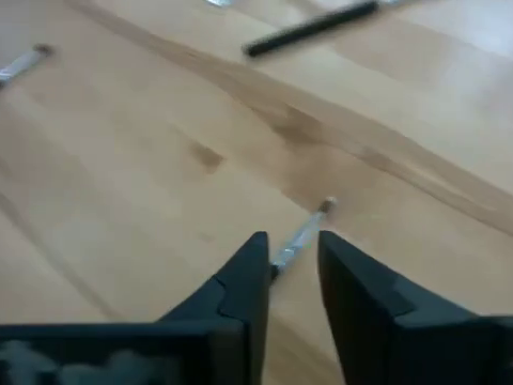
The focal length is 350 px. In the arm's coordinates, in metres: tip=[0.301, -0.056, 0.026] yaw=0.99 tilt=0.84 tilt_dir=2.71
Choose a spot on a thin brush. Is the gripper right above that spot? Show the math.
Thin brush: at (302, 230)
Going straight down, the gripper lands at: (307, 277)
Error right in the picture ≈ -0.001 m
Error up in the picture ≈ 0.021 m
Picture right, in the arm's axes = (cos(yaw), sin(yaw)) = (cos(0.99), sin(0.99)) = (0.549, 0.836)
Picture up, in the arm's axes = (-sin(yaw), cos(yaw)) = (-0.836, 0.549)
Move = error right * picture right + error up * picture up = -0.001 * (0.549, 0.836) + 0.021 * (-0.836, 0.549) = (-0.018, 0.011) m
Target = tip + move = (0.301, -0.056) + (-0.018, 0.011) = (0.283, -0.045) m
Length of the move = sqrt((-0.018)^2 + 0.011^2) = 0.021 m
Lined up (within 0.02 m)? 0.021 >= 0.02, so no
